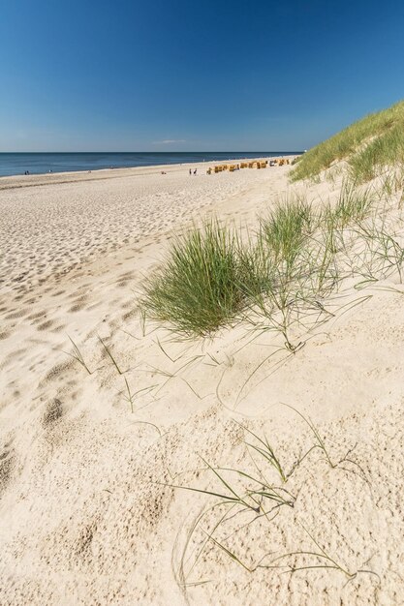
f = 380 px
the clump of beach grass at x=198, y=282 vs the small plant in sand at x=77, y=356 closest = the clump of beach grass
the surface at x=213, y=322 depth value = 2.09 m
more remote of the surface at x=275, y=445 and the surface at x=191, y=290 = the surface at x=191, y=290
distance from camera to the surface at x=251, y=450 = 1.39 m
